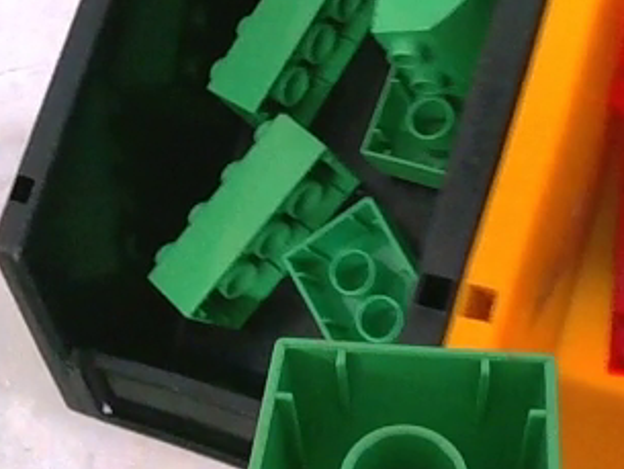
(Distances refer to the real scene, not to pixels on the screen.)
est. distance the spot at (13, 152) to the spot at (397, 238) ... 0.171 m
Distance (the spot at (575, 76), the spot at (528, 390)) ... 0.093 m
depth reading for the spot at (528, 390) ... 0.089 m
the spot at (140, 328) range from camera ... 0.254 m
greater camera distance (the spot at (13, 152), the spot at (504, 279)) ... The spot at (13, 152)
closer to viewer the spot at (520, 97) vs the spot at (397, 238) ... The spot at (520, 97)
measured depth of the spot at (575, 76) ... 0.162 m
